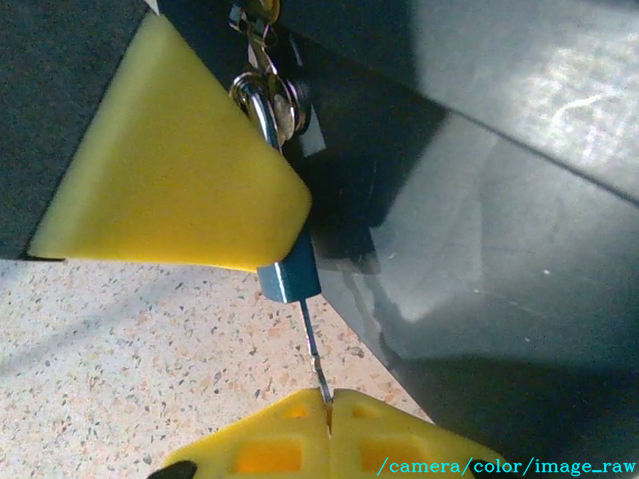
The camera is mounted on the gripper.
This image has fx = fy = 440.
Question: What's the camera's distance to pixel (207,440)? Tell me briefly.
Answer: Around 7.0 cm.

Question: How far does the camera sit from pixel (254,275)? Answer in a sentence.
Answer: I'd estimate 19.7 cm.

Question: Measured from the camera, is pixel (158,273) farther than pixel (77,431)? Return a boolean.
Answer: True

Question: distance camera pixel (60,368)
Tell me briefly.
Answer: Roughly 21.7 cm.

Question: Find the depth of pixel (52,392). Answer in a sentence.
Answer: Pixel (52,392) sits about 21.0 cm away.

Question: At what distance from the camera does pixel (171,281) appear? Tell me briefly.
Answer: Approximately 21.7 cm.

